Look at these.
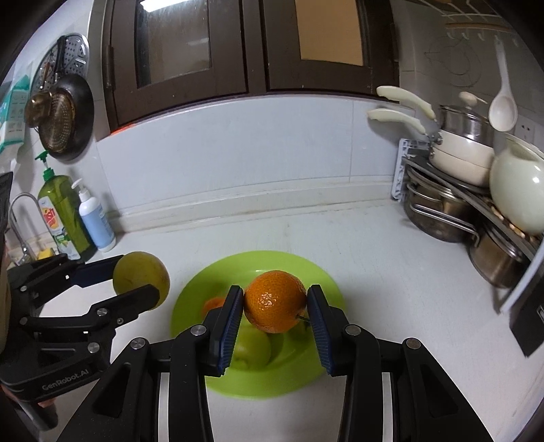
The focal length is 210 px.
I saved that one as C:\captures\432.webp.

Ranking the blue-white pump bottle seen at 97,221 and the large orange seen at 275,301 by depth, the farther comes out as the blue-white pump bottle.
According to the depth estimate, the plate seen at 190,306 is 25 cm from the camera.
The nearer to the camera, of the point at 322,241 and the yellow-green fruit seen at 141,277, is the yellow-green fruit seen at 141,277.
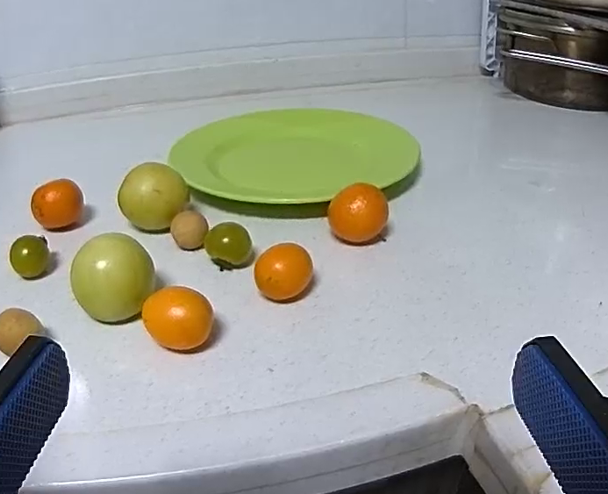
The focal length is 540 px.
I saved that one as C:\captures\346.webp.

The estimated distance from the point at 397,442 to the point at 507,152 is 36 cm.
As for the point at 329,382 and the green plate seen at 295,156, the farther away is the green plate seen at 295,156.
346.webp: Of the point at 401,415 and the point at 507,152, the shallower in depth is the point at 401,415.
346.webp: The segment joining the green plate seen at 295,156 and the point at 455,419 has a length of 31 cm.
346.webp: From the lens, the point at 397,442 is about 23 cm away.
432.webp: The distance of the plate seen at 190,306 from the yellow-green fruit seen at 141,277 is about 14 cm.
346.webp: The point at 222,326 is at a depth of 29 cm.
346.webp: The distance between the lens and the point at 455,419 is 24 cm.
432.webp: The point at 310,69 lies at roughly 36 cm from the camera.
